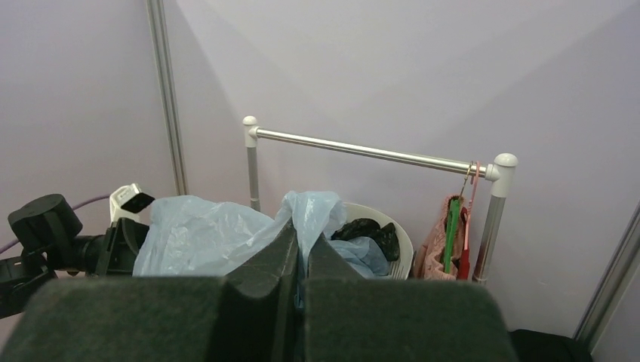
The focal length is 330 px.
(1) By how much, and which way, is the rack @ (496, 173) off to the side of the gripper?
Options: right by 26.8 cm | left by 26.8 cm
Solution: right by 26.8 cm
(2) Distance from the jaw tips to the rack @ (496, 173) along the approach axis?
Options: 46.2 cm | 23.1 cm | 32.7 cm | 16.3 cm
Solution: 23.1 cm
